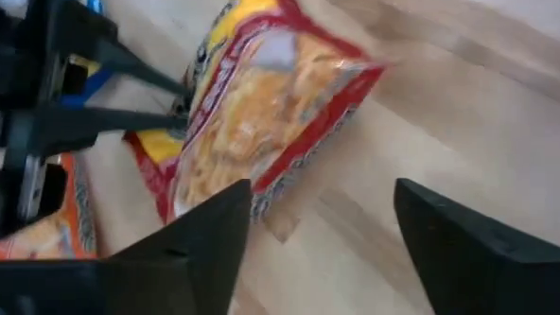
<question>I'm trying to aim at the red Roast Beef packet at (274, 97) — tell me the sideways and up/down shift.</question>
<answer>Left: 2.1 cm, up: 2.8 cm.</answer>
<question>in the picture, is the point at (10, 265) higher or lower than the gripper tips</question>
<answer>Lower.</answer>
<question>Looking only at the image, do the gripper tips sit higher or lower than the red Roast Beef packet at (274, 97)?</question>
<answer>Lower.</answer>
